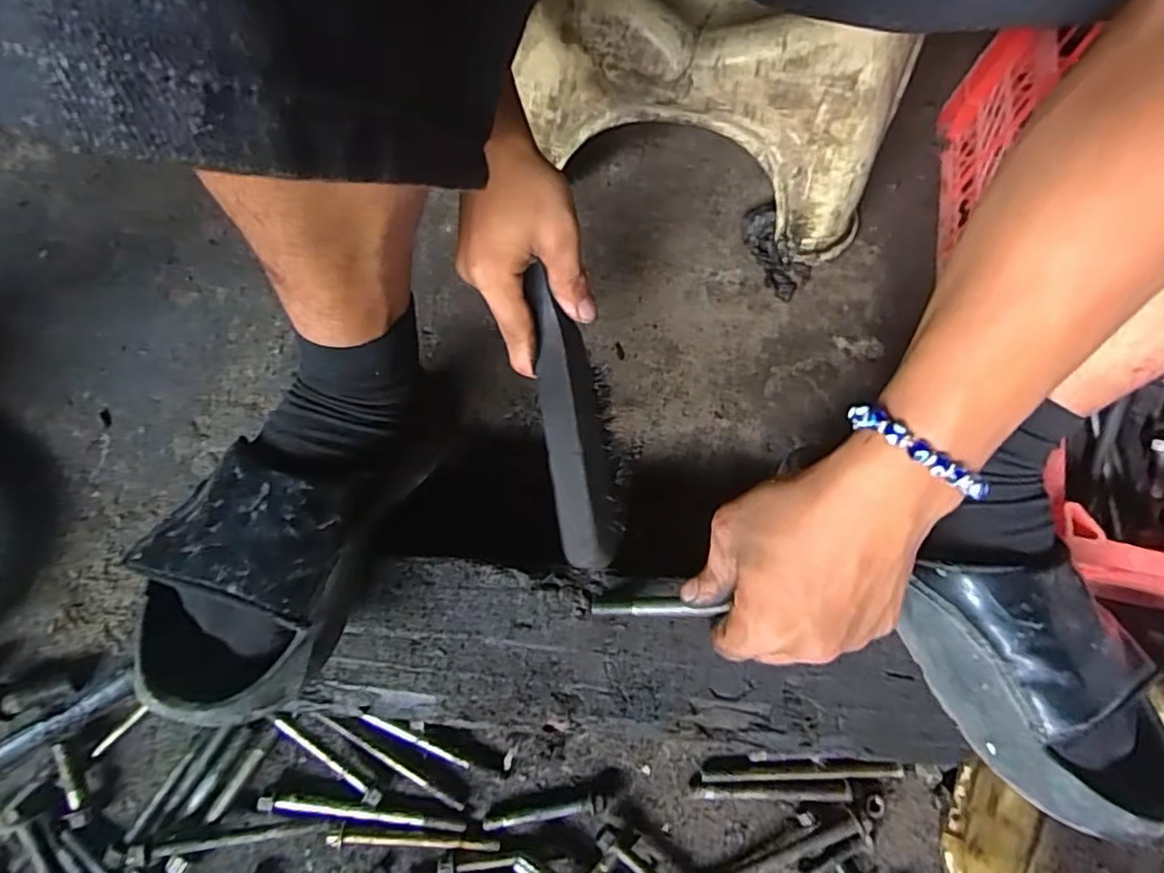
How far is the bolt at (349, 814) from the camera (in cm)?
42.4
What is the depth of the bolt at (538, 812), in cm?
43.0
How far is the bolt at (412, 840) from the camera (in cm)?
42.3
